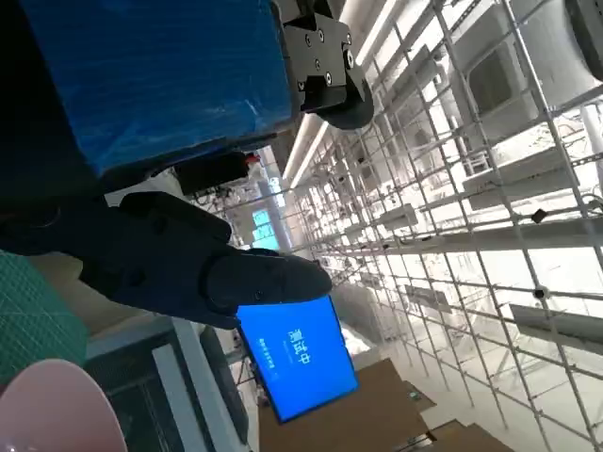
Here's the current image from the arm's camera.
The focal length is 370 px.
Estimate the distance from the camera to the point at (277, 372).
A. 60 cm B. 130 cm

B

Where along the depth axis is the point at (333, 392), counting from the camera?
A. 137 cm B. 274 cm C. 551 cm

A

Judging from the image, how far is the point at (301, 380) from the point at (272, 379)?
A. 7 cm B. 11 cm

B

ok so the point at (261, 347) and the point at (69, 400), which one is further away from the camera in this shot
A. the point at (261, 347) B. the point at (69, 400)

A

How far is the point at (69, 400) located from the point at (230, 409)?
A. 261 cm B. 57 cm C. 158 cm D. 95 cm

D

